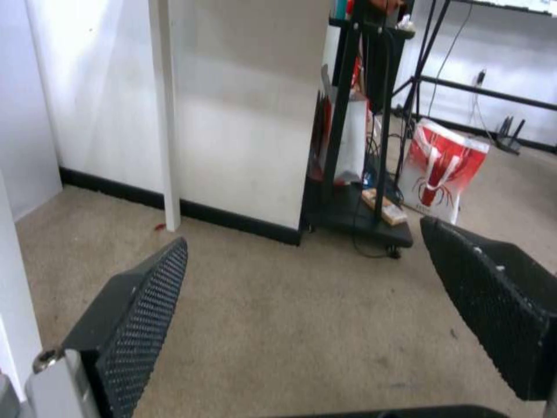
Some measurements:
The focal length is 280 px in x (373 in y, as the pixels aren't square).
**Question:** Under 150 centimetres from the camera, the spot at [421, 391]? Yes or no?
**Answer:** yes

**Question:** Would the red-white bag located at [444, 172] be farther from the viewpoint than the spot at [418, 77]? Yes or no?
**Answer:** no

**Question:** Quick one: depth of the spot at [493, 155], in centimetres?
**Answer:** 224.3 centimetres

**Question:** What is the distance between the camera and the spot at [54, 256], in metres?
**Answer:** 0.784 metres

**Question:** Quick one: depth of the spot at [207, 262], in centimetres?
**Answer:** 86.2 centimetres

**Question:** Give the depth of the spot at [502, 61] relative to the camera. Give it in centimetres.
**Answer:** 240.0 centimetres

